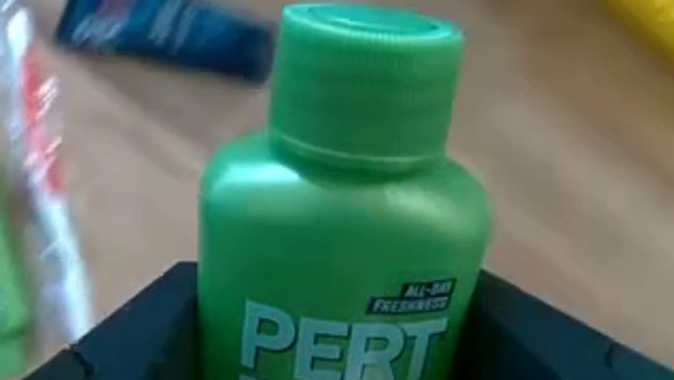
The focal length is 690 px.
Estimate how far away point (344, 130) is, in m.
0.07
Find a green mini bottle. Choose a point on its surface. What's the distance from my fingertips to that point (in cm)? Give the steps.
Where the fingertips would meet: at (328, 284), depth ≈ 10.9 cm
Green mini bottle: at (335, 313), depth ≈ 7.8 cm
Ahead = object depth - fingertip depth = 7.8 - 10.9 = -3.1 cm
Right of the fingertips ≈ -0.2 cm
Down from the fingertips ≈ -0.2 cm
Distance = √(ahead² + right² + down²) = √((-3.1)² + (-0.2)² + (-0.2)²) = 3.1 cm
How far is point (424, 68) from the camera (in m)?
0.07
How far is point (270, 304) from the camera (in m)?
0.08
